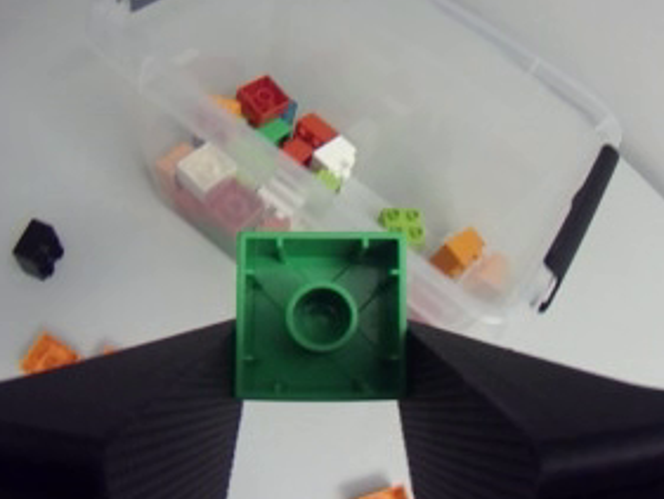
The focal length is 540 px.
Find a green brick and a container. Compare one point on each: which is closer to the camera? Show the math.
Green brick: pixel (320, 322), depth ≈ 10.1 cm
Container: pixel (478, 131), depth ≈ 36.0 cm
Depths: 10.1 < 36.0
Closer to the camera: green brick
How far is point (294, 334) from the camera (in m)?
0.094
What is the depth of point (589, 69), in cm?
55.3
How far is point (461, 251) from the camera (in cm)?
39.1
